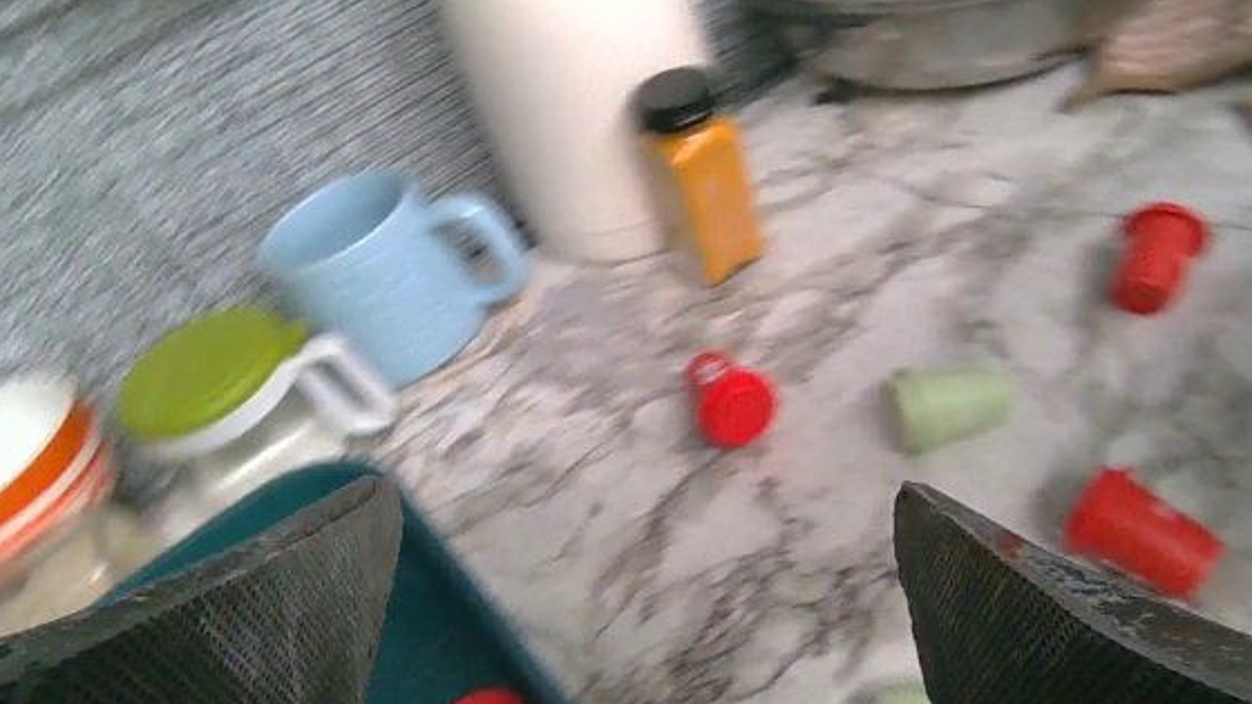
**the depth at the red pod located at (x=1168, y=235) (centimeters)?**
37.4 cm

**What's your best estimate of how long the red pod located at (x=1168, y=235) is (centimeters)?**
5.0 cm

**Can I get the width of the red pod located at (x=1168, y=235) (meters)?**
0.026 m

